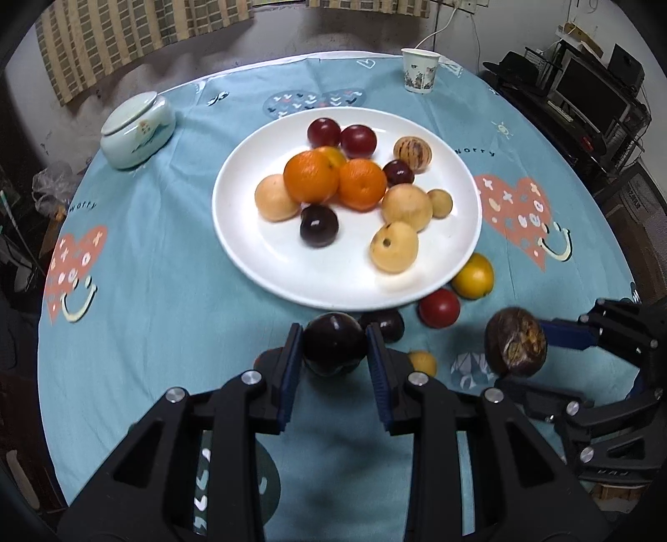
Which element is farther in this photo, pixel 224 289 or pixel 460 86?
pixel 460 86

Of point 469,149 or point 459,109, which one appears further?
point 459,109

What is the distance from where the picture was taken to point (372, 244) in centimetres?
19.0

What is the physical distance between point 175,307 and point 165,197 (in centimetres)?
14.1

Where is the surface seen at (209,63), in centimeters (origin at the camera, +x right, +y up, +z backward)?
(-48.1, 78.1, -67.9)

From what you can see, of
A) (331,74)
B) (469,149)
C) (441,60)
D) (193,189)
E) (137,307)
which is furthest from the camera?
(441,60)

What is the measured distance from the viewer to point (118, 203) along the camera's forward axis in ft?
0.809

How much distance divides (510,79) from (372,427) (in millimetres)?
1319

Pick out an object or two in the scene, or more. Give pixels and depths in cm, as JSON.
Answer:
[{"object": "desk", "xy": [167, 300], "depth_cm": 19.3}, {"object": "plate", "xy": [346, 288], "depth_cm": 19.6}, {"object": "scarred brown fruit", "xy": [516, 341], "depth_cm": 10.5}, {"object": "dark plum", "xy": [334, 342], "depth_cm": 11.1}, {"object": "yellow fruit", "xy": [473, 276], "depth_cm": 18.0}, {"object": "red plum", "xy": [439, 307], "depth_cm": 17.6}]

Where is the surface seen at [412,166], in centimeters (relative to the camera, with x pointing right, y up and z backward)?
(8.1, 10.2, -24.4)

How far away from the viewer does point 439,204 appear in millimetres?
213

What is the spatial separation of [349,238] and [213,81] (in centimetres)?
48.4

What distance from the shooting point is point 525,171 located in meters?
0.280

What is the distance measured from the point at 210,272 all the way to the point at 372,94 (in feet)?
1.215

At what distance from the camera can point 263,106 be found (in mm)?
339

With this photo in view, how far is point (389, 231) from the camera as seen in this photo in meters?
0.182

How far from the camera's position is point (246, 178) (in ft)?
0.791

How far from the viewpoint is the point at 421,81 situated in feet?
1.154
